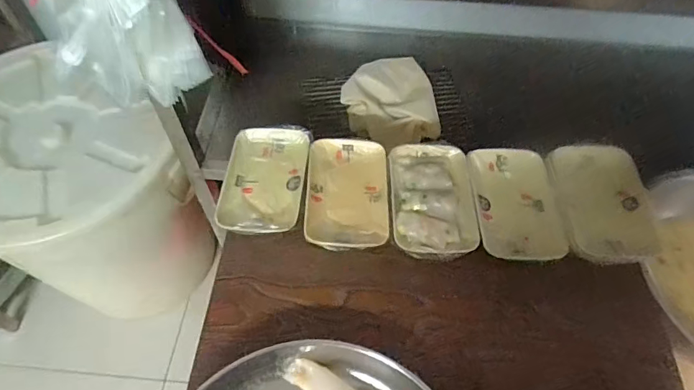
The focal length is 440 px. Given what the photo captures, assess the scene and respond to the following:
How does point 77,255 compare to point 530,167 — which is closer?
point 530,167

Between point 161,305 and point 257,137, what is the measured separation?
0.723m

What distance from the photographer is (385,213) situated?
0.646m

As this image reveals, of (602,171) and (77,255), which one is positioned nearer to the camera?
(602,171)

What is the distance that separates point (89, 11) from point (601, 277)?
28.00 inches

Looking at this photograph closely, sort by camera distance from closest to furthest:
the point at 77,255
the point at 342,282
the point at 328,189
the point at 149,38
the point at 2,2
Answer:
the point at 149,38
the point at 342,282
the point at 328,189
the point at 77,255
the point at 2,2

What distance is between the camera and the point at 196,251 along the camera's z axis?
3.861 feet

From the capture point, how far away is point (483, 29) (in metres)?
1.109

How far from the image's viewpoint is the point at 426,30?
111.6 cm

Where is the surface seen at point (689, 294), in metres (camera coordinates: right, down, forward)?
(0.572, 0.167, 0.739)

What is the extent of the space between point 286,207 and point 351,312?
179 mm

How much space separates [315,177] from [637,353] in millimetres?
482

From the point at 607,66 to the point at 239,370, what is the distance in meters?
1.003

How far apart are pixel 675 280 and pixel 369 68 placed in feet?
2.254

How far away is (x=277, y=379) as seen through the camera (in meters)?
0.524

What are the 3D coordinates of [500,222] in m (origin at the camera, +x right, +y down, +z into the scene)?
(0.227, 0.041, 0.655)

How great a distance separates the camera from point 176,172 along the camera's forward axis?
878mm

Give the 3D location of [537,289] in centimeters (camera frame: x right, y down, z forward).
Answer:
(25.7, 12.7, 59.8)

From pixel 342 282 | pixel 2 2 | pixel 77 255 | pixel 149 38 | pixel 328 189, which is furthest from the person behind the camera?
pixel 2 2

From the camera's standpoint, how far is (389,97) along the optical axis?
925mm

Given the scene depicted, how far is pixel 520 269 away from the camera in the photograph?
605 mm

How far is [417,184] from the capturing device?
2.109 feet

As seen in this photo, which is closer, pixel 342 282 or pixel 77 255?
pixel 342 282
